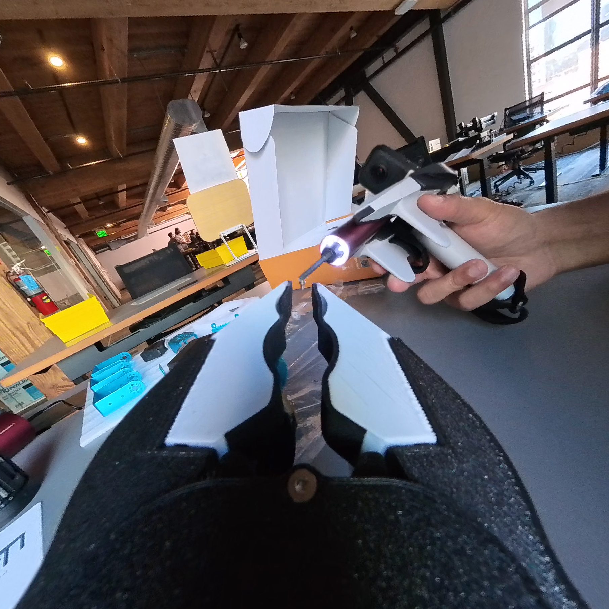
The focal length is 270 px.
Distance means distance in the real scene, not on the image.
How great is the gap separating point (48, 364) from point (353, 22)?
6660mm

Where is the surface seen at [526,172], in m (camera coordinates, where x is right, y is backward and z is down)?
(2.914, -3.555, -1.721)

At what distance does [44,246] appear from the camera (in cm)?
480.2

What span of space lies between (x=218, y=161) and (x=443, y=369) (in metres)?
1.406

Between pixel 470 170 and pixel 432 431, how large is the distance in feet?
18.430

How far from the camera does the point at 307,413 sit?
0.249 m

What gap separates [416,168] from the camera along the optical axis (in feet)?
0.933

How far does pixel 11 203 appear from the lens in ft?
13.217

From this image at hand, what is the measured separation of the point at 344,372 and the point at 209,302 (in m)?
1.391

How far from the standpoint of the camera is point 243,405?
7.1 cm

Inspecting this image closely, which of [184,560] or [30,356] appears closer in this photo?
[184,560]

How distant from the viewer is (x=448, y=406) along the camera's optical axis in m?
0.070

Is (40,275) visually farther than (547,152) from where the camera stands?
Yes

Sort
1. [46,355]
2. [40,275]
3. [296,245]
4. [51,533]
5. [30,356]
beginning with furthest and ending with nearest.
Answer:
[40,275] → [30,356] → [46,355] → [296,245] → [51,533]

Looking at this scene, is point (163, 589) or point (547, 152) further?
point (547, 152)

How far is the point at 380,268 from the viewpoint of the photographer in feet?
0.766

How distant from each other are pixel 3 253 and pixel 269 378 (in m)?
4.395

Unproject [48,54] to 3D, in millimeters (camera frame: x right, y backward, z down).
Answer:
(-2820, -3085, -2750)

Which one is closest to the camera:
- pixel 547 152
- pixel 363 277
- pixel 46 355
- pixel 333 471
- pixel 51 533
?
pixel 333 471

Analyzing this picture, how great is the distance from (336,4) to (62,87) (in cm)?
323.6

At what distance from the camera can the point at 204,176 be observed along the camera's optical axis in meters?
1.286

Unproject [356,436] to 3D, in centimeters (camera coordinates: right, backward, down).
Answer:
(1.3, -6.7, 3.3)

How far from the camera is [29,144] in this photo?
4.175 meters
